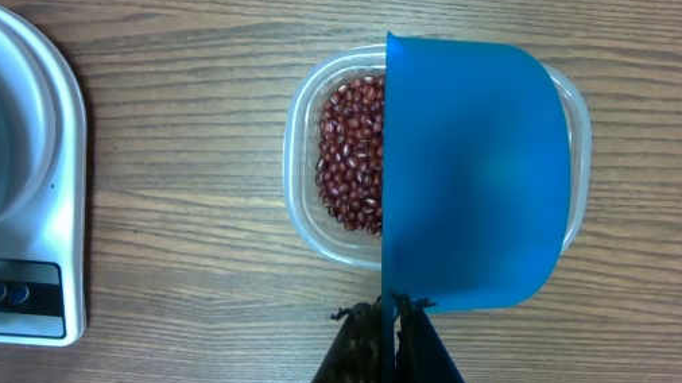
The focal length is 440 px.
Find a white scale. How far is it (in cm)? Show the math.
Position in the image: (53, 198)
Edge pixels: (29, 23), (29, 344)
Span in the image = 344 - 23 = 321 px
Actual span ≈ 21.0 cm
Depth = focal length * actual span / span in the image = 440 * 21.0 / 321 = 28.8 cm
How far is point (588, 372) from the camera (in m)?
0.318
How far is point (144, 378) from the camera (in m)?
0.311
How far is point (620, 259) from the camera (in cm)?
31.1
